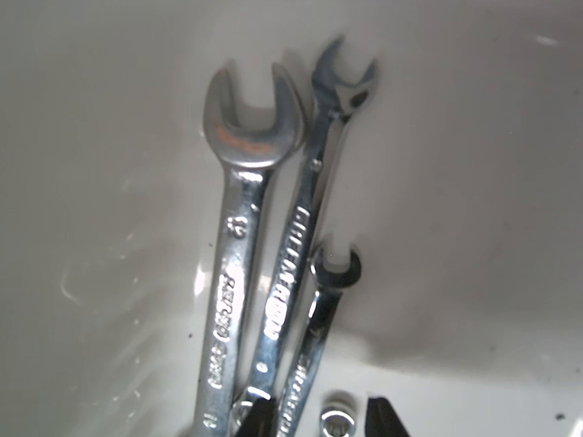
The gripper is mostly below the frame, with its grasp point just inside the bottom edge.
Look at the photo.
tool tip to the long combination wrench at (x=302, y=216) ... 0.053 m
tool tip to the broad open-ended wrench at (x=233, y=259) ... 0.048 m
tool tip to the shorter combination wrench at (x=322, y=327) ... 0.024 m
